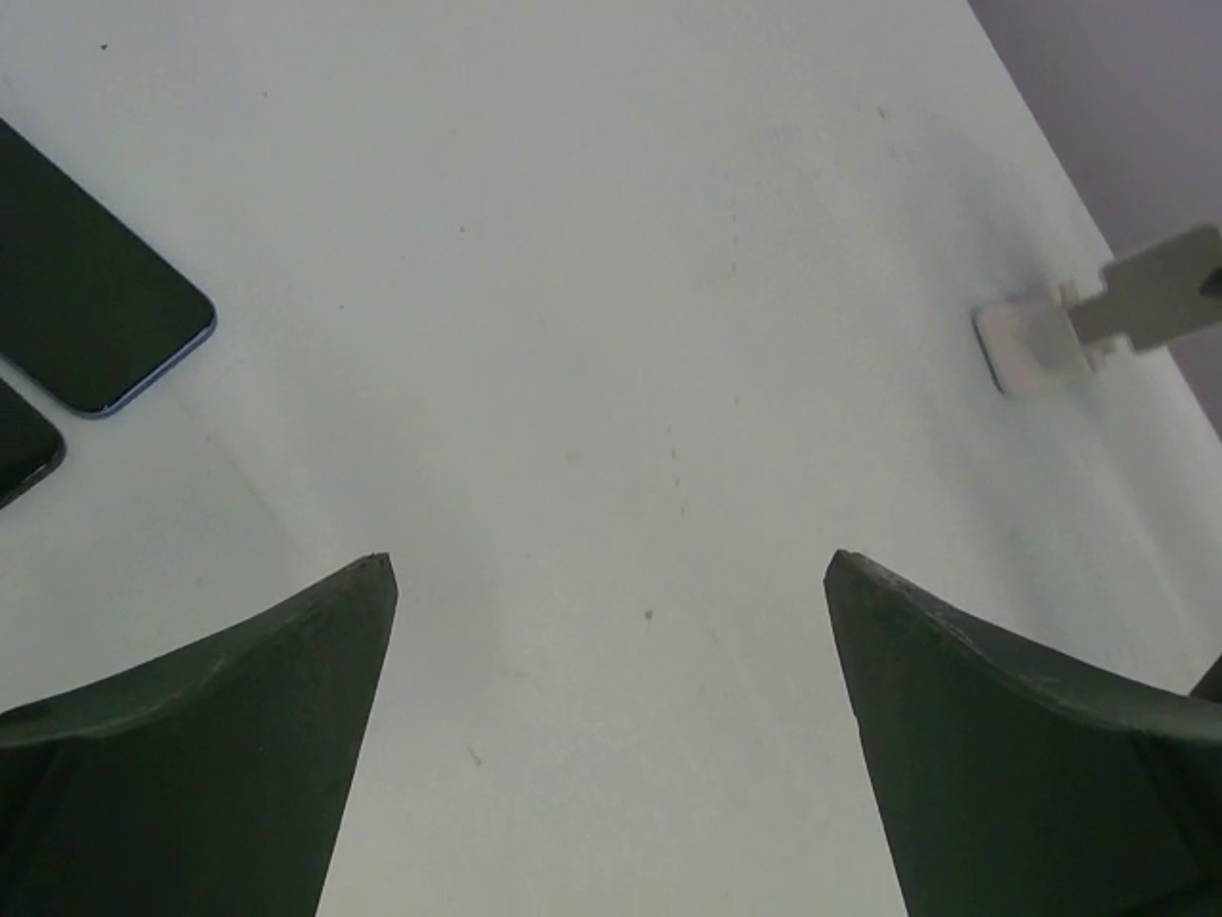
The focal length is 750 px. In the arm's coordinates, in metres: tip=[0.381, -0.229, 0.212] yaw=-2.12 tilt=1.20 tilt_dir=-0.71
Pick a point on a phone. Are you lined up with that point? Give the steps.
Phone: at (100, 316)
Going straight down, the gripper lands at: (437, 628)
Offset right in the image ≈ -0.147 m
Offset up in the image ≈ 0.122 m
Image right, in the arm's axes = (cos(yaw), sin(yaw)) = (cos(-2.12), sin(-2.12)) = (-0.522, -0.853)
Image up, in the arm's axes = (-sin(yaw), cos(yaw)) = (0.853, -0.522)
Move = offset right × image right + offset up × image up = -0.147 × (-0.522, -0.853) + 0.122 × (0.853, -0.522) = (0.181, 0.062) m
Target = tip + move = (0.381, -0.229) + (0.181, 0.062) = (0.562, -0.167) m
Distance to move = √(0.181² + 0.062²) = 0.191 m
Lined up (within 0.02 m)? 0.191 ≥ 0.02, so no
